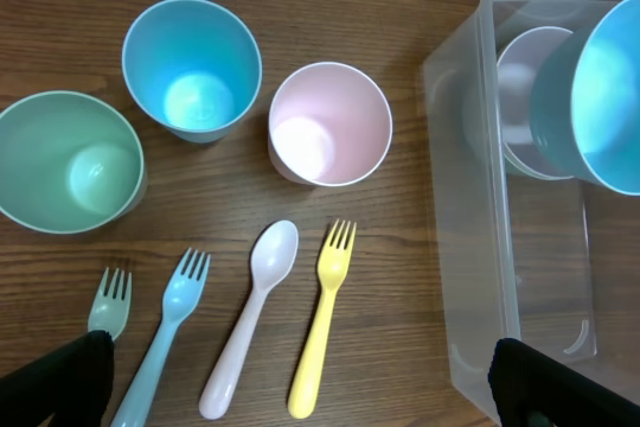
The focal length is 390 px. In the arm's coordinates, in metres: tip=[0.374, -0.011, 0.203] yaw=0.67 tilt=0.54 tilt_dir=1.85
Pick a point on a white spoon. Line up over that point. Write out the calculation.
White spoon: at (275, 249)
Spot straight below the gripper: (243, 267)
Error right in the picture ≈ 0.024 m
Error up in the picture ≈ 0.014 m
Picture right, in the arm's axes = (cos(yaw), sin(yaw)) = (cos(0.67), sin(0.67)) = (0.784, 0.621)
Picture up, in the arm's axes = (-sin(yaw), cos(yaw)) = (-0.621, 0.784)
Move = error right × picture right + error up × picture up = 0.024 × (0.784, 0.621) + 0.014 × (-0.621, 0.784) = (0.010, 0.026) m
Goal = tip + move = (0.374, -0.011) + (0.010, 0.026) = (0.384, 0.015) m
Length of the move = √(0.010² + 0.026²) = 0.028 m
Lined up before moving (within 0.02 m)? 0.028 ≥ 0.02, so no
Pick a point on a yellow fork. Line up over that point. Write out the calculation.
Yellow fork: at (339, 243)
Spot straight below the gripper: (243, 267)
Error right in the picture ≈ 0.078 m
Error up in the picture ≈ 0.019 m
Picture right, in the arm's axes = (cos(yaw), sin(yaw)) = (cos(0.67), sin(0.67)) = (0.784, 0.621)
Picture up, in the arm's axes = (-sin(yaw), cos(yaw)) = (-0.621, 0.784)
Move = error right × picture right + error up × picture up = 0.078 × (0.784, 0.621) + 0.019 × (-0.621, 0.784) = (0.049, 0.063) m
Goal = tip + move = (0.374, -0.011) + (0.049, 0.063) = (0.423, 0.052) m
Length of the move = √(0.049² + 0.063²) = 0.080 m
Lined up before moving (within 0.02 m)? 0.080 ≥ 0.02, so no
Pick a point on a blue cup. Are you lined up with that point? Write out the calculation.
Blue cup: at (191, 55)
Spot straight below the gripper: (243, 267)
Error right in the picture ≈ -0.040 m
Error up in the picture ≈ 0.152 m
Picture right, in the arm's axes = (cos(yaw), sin(yaw)) = (cos(0.67), sin(0.67)) = (0.784, 0.621)
Picture up, in the arm's axes = (-sin(yaw), cos(yaw)) = (-0.621, 0.784)
Move = error right × picture right + error up × picture up = -0.040 × (0.784, 0.621) + 0.152 × (-0.621, 0.784) = (-0.126, 0.094) m
Goal = tip + move = (0.374, -0.011) + (-0.126, 0.094) = (0.248, 0.083) m
Length of the move = √((-0.126)² + 0.094²) = 0.157 m
Lined up (within 0.02 m)? 0.157 ≥ 0.02, so no
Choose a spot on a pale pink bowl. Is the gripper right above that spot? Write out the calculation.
Pale pink bowl: at (331, 120)
Spot straight below the gripper: (243, 267)
Error right in the picture ≈ 0.064 m
Error up in the picture ≈ 0.114 m
Picture right, in the arm's axes = (cos(yaw), sin(yaw)) = (cos(0.67), sin(0.67)) = (0.784, 0.621)
Picture up, in the arm's axes = (-sin(yaw), cos(yaw)) = (-0.621, 0.784)
Move = error right × picture right + error up × picture up = 0.064 × (0.784, 0.621) + 0.114 × (-0.621, 0.784) = (-0.021, 0.129) m
Goal = tip + move = (0.374, -0.011) + (-0.021, 0.129) = (0.353, 0.118) m
Length of the move = √((-0.021)² + 0.129²) = 0.131 m
Lined up (within 0.02 m)? 0.131 ≥ 0.02, so no
